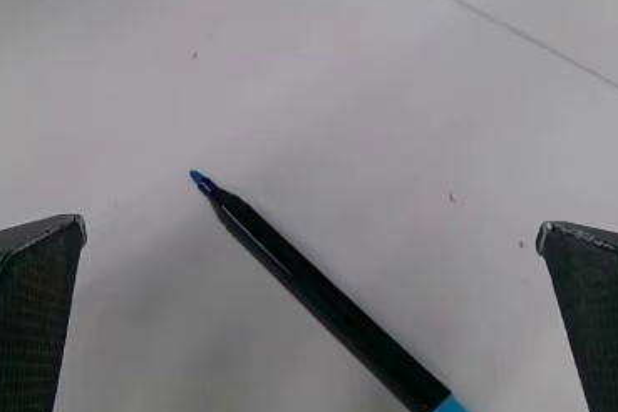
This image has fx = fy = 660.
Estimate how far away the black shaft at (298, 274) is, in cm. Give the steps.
Actual span: about 10.1 cm
Edges: (204, 183), (435, 406)
Span in pixels = sqrt((435 - 204)^2 + (406 - 183)^2) = 321 px
Distance = focal length * actual span / span in pixels = 660 * 10.1 / 321 = 20.8 cm
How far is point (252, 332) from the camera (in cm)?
19.4
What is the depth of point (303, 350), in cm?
19.2
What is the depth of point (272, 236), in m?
0.21
